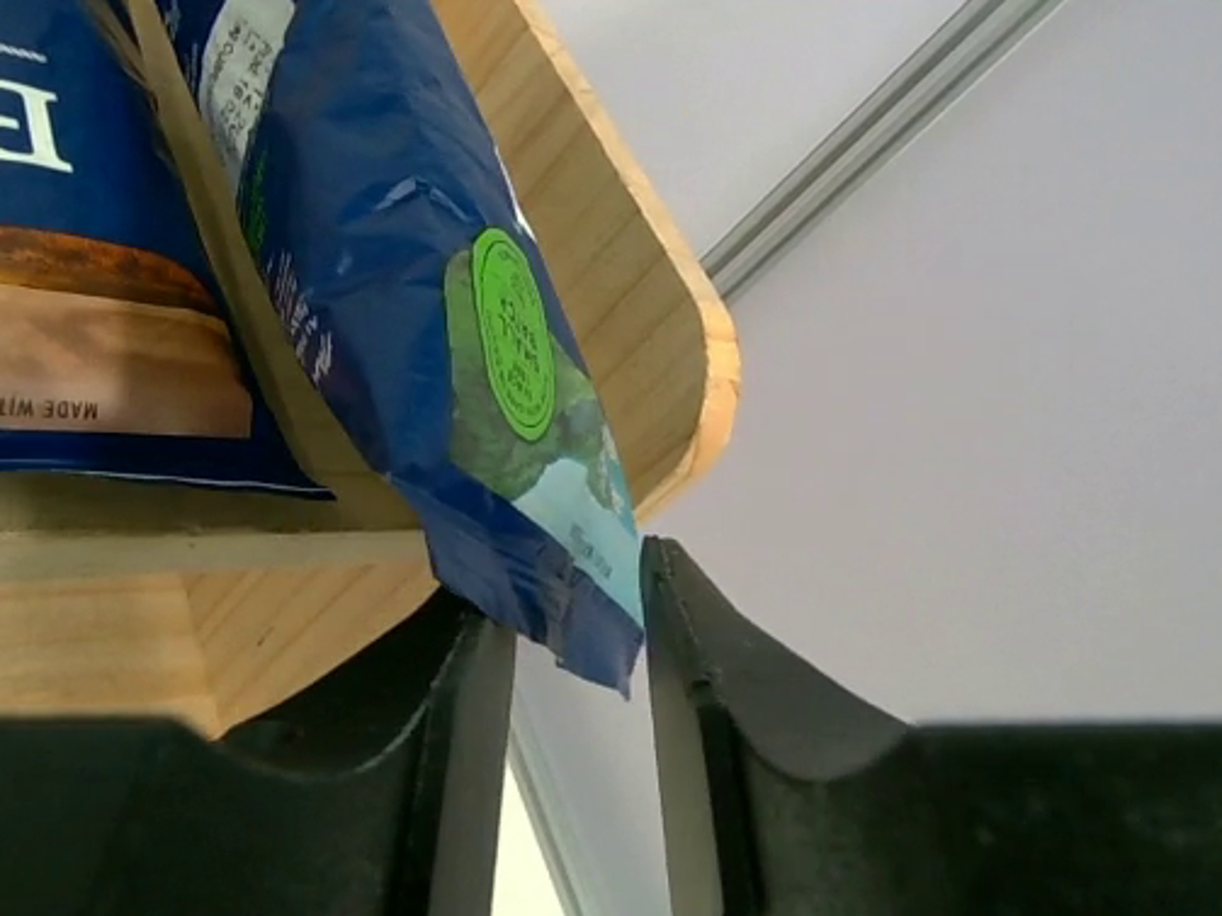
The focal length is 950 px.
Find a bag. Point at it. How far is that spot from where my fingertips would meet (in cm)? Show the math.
Where the fingertips would meet: pixel (586, 564), depth ~ 14.9 cm
Bag: pixel (392, 244), depth ~ 12.1 cm
Forward = object depth - fingertip depth = 12.1 - 14.9 = -2.8 cm
Right of the fingertips ~ -2.5 cm
Down from the fingertips ~ -4.5 cm
Distance = sqrt(forward**2 + right**2 + down**2) = sqrt((-2.8)**2 + (-2.5)**2 + (-4.5)**2) = 5.9 cm
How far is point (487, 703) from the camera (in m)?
0.100
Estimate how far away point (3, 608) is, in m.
0.343
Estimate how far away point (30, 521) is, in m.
0.144
